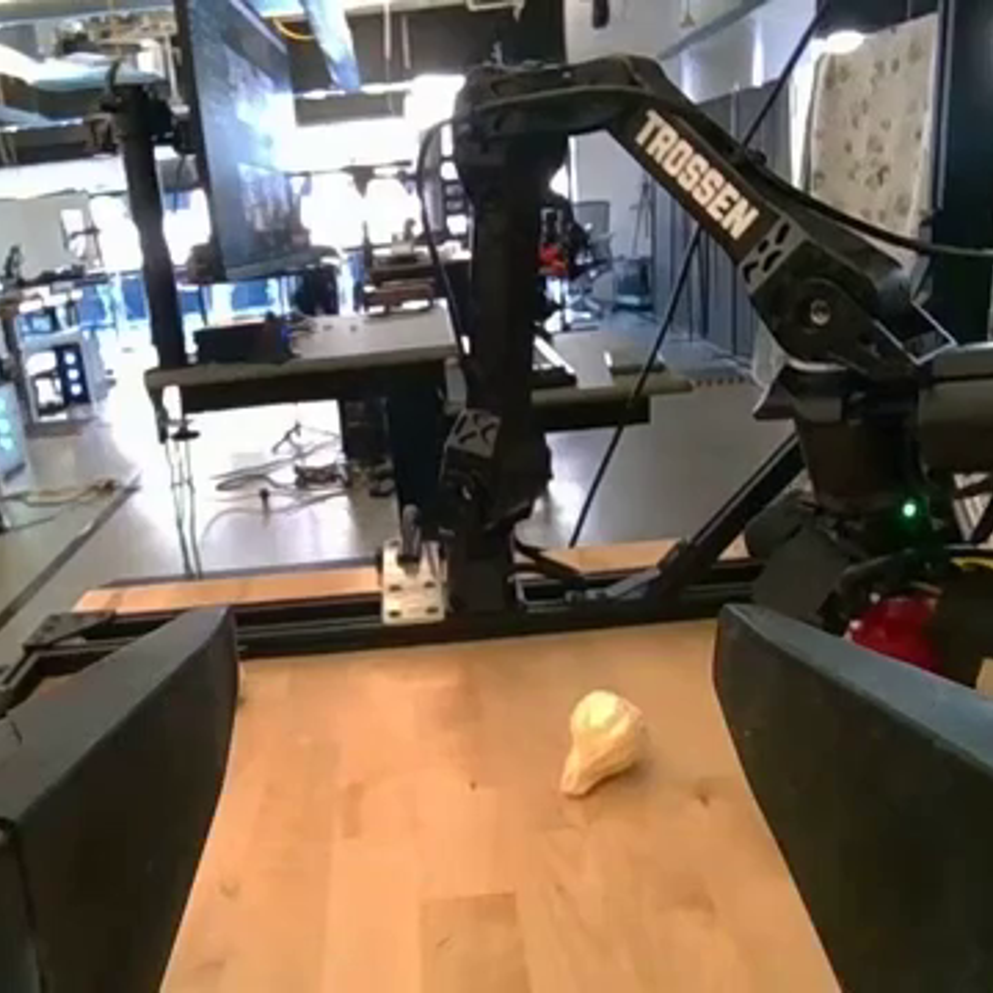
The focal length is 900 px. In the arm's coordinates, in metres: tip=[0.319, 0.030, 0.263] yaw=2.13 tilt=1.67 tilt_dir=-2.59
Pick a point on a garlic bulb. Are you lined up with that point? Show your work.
Garlic bulb: at (608, 743)
Going straight down, the gripper lands: below the picture
Gap right in the picture ≈ 0.081 m
Gap up in the picture ≈ 0.365 m
Picture right, in the arm's axes = (cos(yaw), sin(yaw)) = (cos(2.13), sin(2.13)) = (-0.531, 0.848)
Picture up, in the arm's axes = (-sin(yaw), cos(yaw)) = (-0.848, -0.531)
Move = gap right × picture right + gap up × picture up = 0.081 × (-0.531, 0.848) + 0.365 × (-0.848, -0.531) = (-0.353, -0.125) m
New position = tip + move = (0.319, 0.030) + (-0.353, -0.125) = (-0.034, -0.095) m
Length of the move = √((-0.353)² + (-0.125)²) = 0.374 m
Lined up (within 0.02 m)? 0.374 ≥ 0.02, so no
